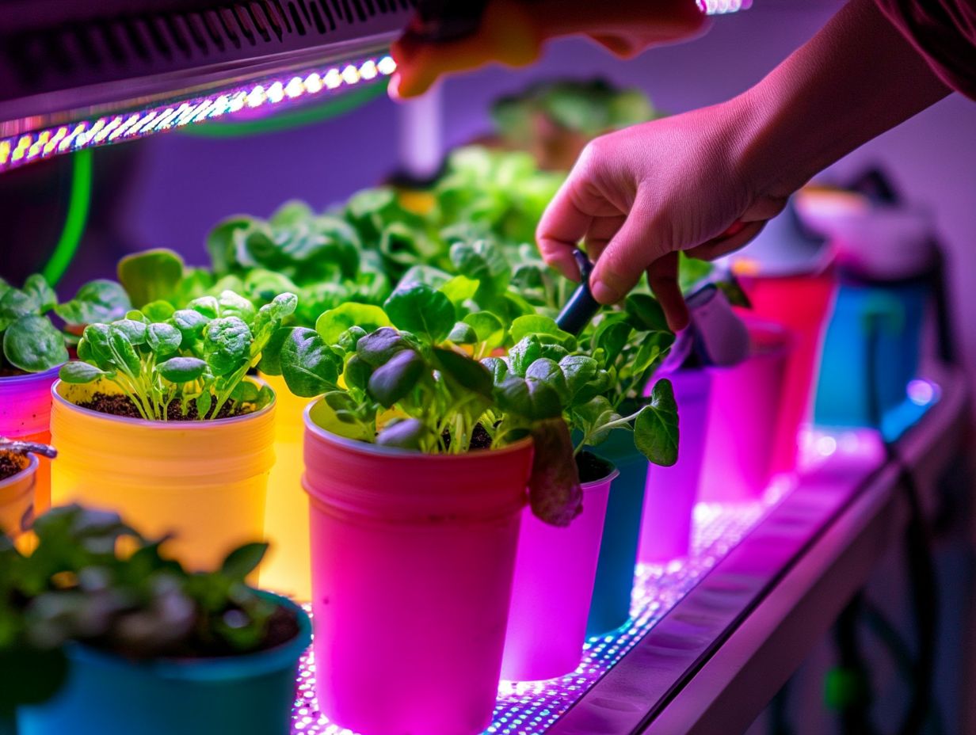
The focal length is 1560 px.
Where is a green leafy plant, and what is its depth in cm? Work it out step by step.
Position in the image: (425, 386)
Opposite edges: (285, 331), (569, 451)
Span in pixels = √((569 - 285)² + (451 - 331)²) = 308 px
Physical span ≈ 12.2 cm
Distance from the camera = focal length · physical span / span in pixels = 1560 · 12.2 / 308 = 61.8 cm
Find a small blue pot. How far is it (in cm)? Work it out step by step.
Position in the image: (618, 535)
Opposite edges: (608, 630), (627, 432)
Span in pixels = √((627 - 608)² + (630 - 432)²) = 199 px
Physical span ≈ 9.2 cm
Distance from the camera = focal length · physical span / span in pixels = 1560 · 9.2 / 199 = 72.1 cm
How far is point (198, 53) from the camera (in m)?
0.632
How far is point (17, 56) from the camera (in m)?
0.558
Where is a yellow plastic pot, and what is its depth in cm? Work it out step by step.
Position in the image: (288, 500)
Opposite edges: (284, 378), (288, 595)
Span in pixels = √((288 - 284)² + (595 - 378)²) = 217 px
Physical span ≈ 9.9 cm
Distance from the camera = focal length · physical span / span in pixels = 1560 · 9.9 / 217 = 71.2 cm
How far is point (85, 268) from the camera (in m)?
0.974
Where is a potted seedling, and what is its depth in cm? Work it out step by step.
Position in the image: (592, 425)
Opposite edges: (543, 677), (607, 314)
Span in pixels = √((607 - 543)² + (677 - 314)²) = 369 px
Physical span ≈ 15.7 cm
Distance from the camera = focal length · physical span / span in pixels = 1560 · 15.7 / 369 = 66.4 cm
